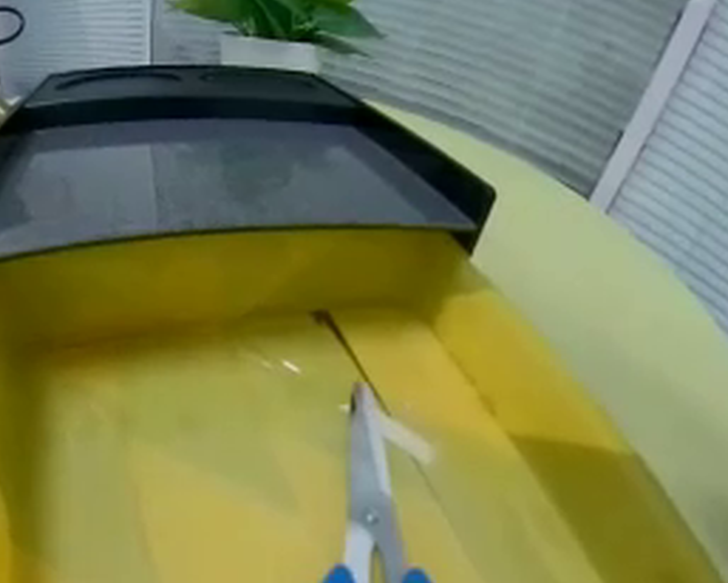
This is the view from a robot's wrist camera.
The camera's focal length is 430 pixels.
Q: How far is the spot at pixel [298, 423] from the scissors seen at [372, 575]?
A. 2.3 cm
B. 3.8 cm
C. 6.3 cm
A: C. 6.3 cm
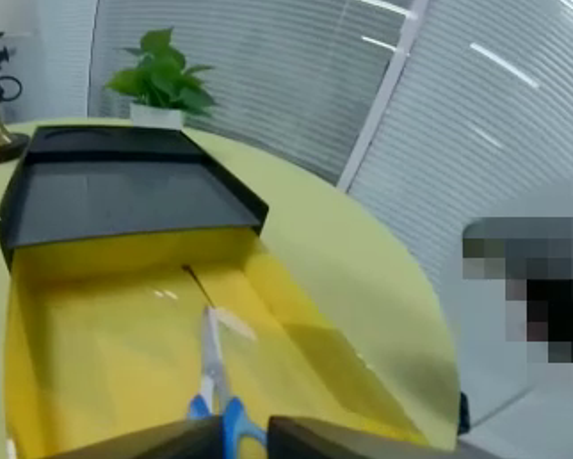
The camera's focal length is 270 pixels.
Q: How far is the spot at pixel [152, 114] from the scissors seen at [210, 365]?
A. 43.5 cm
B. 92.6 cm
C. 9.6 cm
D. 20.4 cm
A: A. 43.5 cm
